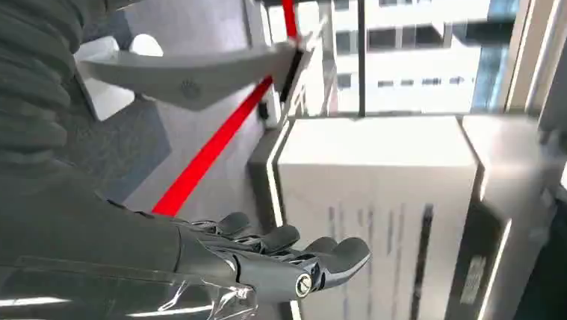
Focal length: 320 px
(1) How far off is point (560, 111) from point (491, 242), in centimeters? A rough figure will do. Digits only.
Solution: 135
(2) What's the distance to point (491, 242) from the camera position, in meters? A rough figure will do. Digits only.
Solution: 3.18
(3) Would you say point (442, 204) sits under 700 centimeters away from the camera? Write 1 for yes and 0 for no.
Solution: 1
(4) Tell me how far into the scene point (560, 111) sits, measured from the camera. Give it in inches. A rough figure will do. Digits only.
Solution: 108
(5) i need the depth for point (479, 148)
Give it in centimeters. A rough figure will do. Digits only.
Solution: 299
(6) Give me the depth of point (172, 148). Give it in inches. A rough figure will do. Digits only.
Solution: 85
